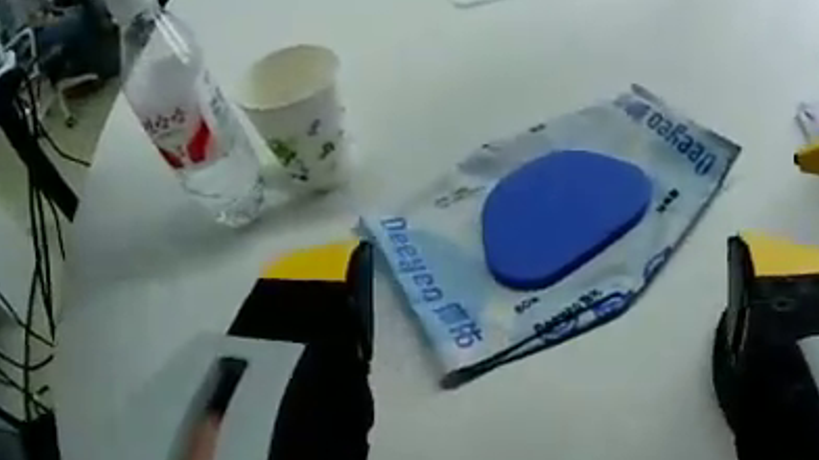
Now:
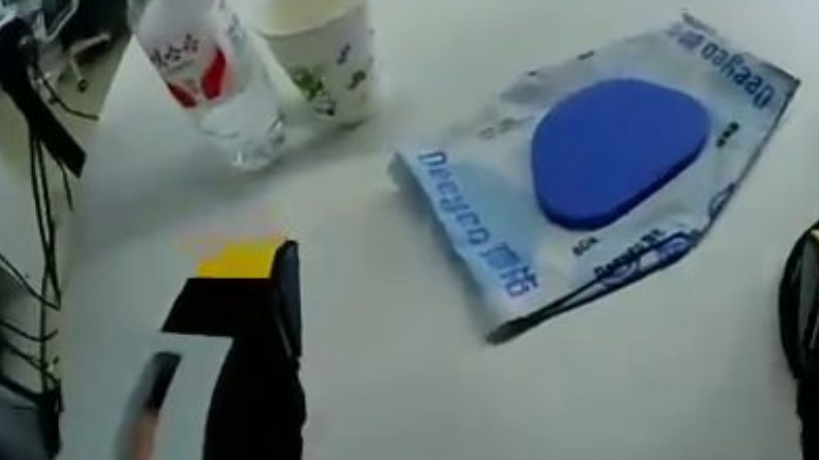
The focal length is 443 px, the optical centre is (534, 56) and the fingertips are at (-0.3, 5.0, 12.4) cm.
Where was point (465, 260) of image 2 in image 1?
[419, 315]
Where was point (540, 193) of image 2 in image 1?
[489, 256]
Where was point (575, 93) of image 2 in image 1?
[527, 163]
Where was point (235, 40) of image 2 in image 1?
[217, 112]
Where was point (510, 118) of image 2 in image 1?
[464, 187]
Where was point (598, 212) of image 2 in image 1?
[542, 274]
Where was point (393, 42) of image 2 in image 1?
[364, 112]
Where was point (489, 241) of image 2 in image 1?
[442, 299]
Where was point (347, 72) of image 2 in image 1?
[318, 143]
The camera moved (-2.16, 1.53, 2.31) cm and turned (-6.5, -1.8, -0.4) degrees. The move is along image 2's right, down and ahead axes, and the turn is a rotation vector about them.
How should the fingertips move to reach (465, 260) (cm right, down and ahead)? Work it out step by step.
Same point in image 1: (419, 315)
Lens distortion: too large to triangulate
Depth ≈ 17.9 cm
Right of the camera ≈ -3.0 cm
Down from the camera ≈ 9.0 cm
Offset = (right, down, depth) − fingertips = (-3.0, 9.0, 17.9) − (-0.3, 5.0, 12.4) = (-2.7, 4.0, 5.5) cm
Would closing now pinch that exact spot? no
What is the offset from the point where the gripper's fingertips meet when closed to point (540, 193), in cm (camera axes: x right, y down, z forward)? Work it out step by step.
Same point in image 1: (489, 256)
Lens distortion: too large to triangulate
Depth ≈ 21.0 cm
Right of the camera ≈ 0.3 cm
Down from the camera ≈ 6.7 cm
Offset = (right, down, depth) − fingertips = (0.3, 6.7, 21.0) − (-0.3, 5.0, 12.4) = (0.6, 1.7, 8.6) cm
Would closing now pinch that exact spot? no
